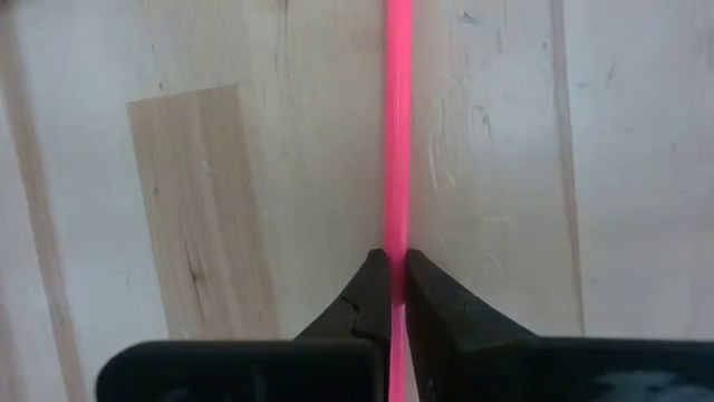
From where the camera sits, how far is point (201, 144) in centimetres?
10.2

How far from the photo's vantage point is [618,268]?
0.097 meters

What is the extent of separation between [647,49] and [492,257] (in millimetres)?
65

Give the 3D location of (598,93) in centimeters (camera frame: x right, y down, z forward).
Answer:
(6.2, -2.8, 9.2)

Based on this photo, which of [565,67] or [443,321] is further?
[565,67]

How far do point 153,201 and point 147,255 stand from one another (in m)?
0.016

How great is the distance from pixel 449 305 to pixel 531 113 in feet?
0.185

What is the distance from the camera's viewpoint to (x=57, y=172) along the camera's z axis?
0.107 meters

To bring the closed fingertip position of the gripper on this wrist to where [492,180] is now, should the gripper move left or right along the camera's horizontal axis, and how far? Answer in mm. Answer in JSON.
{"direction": "right", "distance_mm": 25}

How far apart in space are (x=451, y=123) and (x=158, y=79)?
0.268ft

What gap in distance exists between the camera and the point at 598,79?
9.2 centimetres

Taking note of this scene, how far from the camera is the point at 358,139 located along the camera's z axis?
0.099 metres

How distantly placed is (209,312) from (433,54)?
0.097 meters

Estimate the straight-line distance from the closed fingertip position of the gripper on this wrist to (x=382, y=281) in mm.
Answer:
27

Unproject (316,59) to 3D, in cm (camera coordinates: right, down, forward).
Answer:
(-1.1, -3.8, 9.7)

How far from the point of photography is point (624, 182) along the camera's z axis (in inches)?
3.72

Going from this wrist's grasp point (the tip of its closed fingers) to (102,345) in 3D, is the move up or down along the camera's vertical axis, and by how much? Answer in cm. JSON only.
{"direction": "down", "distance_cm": 2.6}

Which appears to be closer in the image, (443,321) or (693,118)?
(443,321)

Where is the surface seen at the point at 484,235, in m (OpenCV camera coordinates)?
(0.035, 0.009, 0.099)

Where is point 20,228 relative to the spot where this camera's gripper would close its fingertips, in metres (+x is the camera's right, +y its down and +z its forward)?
(-0.113, -0.011, 0.000)

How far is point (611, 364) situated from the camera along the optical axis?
1.40 inches

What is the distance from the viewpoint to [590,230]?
0.096m

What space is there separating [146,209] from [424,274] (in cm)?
8.1

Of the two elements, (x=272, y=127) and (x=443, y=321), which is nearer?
(x=443, y=321)

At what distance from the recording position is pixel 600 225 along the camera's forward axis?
0.315ft
